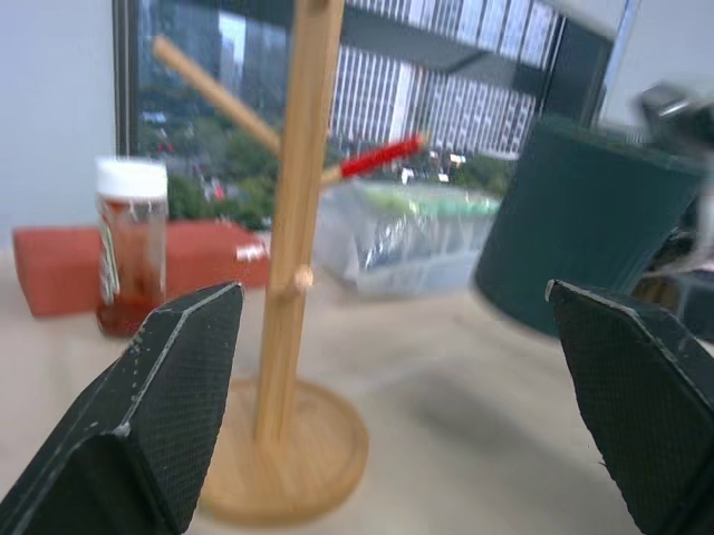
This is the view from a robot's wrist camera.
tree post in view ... 1
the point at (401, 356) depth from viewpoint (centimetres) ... 42
